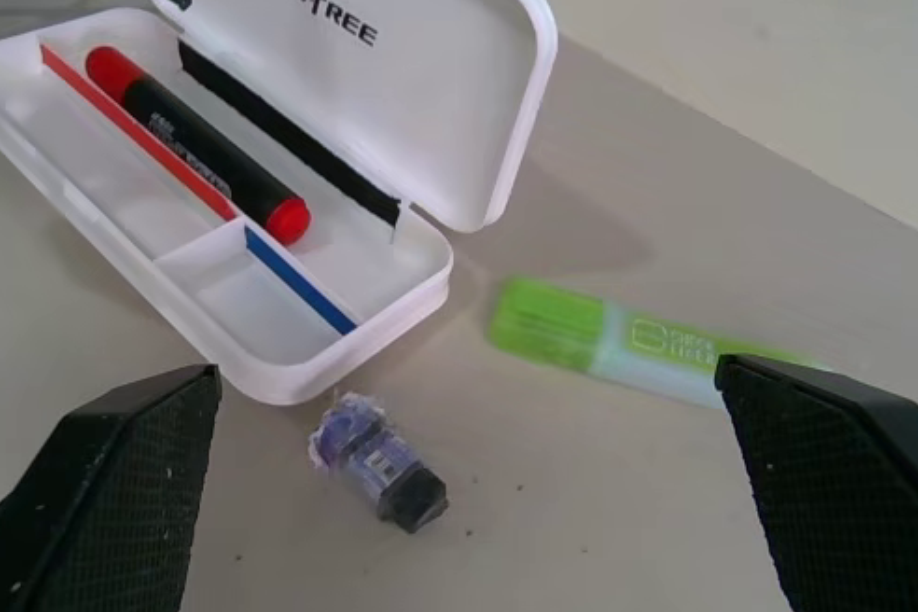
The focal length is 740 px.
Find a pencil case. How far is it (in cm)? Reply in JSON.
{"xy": [295, 114], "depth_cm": 25.9}
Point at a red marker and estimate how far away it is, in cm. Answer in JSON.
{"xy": [193, 144], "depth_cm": 24.5}
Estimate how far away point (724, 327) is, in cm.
24.8
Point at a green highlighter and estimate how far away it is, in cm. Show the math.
Location: (639, 340)
Edge pixels: (639, 387), (658, 319)
Apparent span = √((658 - 639)² + (387 - 319)²) = 71 px
Physical span ≈ 2.2 cm
Depth = focal length · physical span / apparent span = 740 · 2.2 / 71 = 22.9 cm
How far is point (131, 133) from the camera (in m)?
0.250
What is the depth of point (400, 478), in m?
0.182
